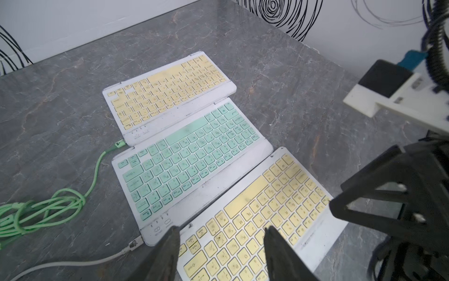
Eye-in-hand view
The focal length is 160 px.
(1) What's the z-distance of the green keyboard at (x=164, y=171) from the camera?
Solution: That's 25.9 centimetres.
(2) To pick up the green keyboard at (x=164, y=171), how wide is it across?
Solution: It's about 9.7 centimetres across.
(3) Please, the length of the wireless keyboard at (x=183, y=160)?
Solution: About 24.3 centimetres.
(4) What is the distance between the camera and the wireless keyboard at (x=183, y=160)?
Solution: Depth: 26.8 centimetres.
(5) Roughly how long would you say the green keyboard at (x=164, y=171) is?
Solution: Approximately 23.2 centimetres.
